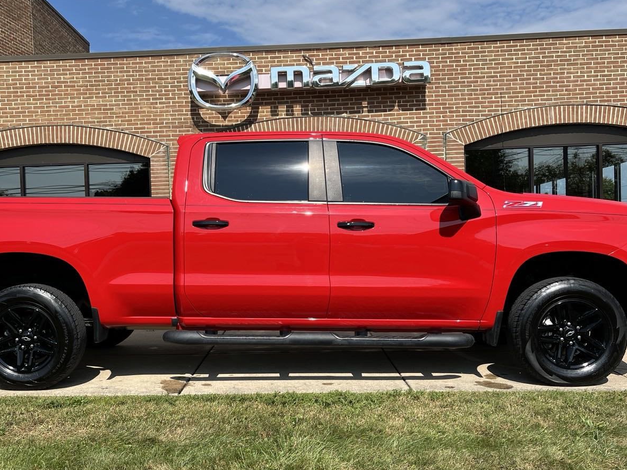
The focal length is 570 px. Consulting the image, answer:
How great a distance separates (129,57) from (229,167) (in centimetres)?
687

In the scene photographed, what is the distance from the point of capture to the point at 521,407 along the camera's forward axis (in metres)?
4.01

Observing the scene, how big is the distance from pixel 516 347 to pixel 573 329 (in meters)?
0.50

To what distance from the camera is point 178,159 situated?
4796mm

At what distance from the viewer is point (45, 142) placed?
10.3 m

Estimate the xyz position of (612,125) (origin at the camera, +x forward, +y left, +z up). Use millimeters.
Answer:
(10668, -5294, 1925)

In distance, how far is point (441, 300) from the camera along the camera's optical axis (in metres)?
4.61

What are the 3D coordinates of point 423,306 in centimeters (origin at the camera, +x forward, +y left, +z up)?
(463, -88, -58)

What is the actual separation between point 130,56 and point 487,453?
957 centimetres

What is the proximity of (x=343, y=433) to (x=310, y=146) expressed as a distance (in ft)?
7.78

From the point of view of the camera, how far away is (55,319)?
4433 millimetres

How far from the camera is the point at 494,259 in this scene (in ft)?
15.2

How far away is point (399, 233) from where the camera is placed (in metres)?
4.55

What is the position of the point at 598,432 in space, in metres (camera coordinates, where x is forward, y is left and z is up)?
(3.54, -1.73, -1.21)

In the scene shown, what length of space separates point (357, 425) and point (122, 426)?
1.51 metres

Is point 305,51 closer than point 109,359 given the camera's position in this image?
No

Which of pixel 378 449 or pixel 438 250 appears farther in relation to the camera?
pixel 438 250

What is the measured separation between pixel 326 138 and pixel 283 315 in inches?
59.2

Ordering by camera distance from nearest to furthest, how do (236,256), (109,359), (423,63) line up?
(236,256) → (109,359) → (423,63)

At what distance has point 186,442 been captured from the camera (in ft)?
10.7

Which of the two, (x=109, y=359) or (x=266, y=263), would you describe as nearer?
(x=266, y=263)

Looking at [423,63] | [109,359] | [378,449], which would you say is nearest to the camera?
[378,449]

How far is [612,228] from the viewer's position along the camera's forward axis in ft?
15.5
